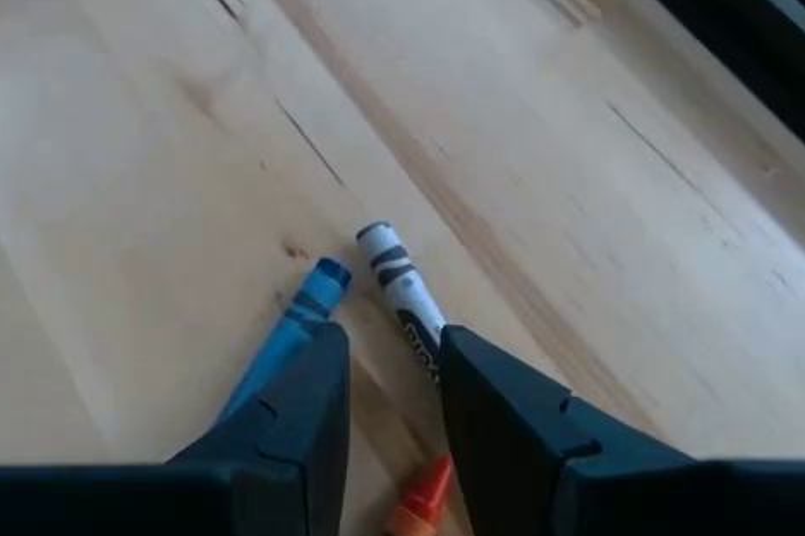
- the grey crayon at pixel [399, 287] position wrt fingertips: Left: 0.0 cm; up: 0.7 cm; forward: 1.4 cm
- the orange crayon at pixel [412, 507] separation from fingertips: 3.0 cm
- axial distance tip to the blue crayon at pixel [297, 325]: 0.7 cm
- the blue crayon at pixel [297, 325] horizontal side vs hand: Left
